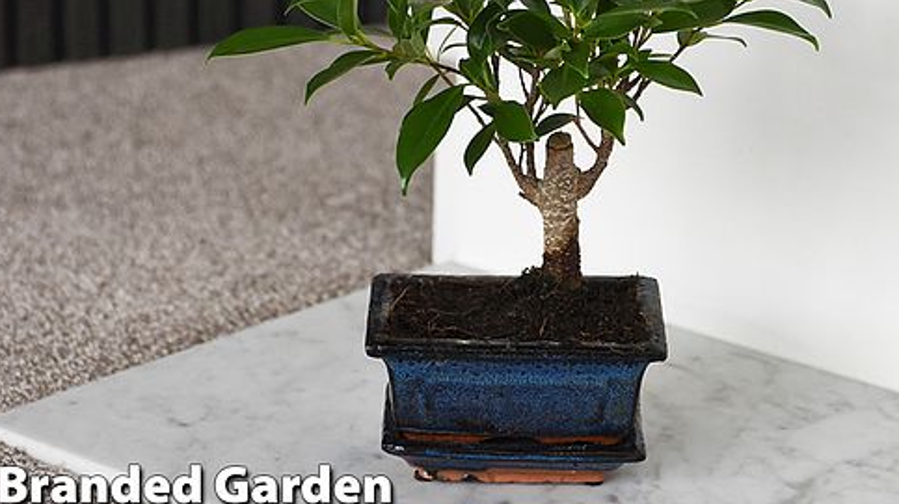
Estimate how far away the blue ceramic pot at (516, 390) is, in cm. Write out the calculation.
Opposite edges: (366, 354), (667, 354)
True size ≈ 15.4 cm
Apparent size = 667 - 366 = 301 px
Focal length ≈ 2440 px
Depth = focal length * true size / apparent size = 2440 * 15.4 / 301 = 124.8 cm
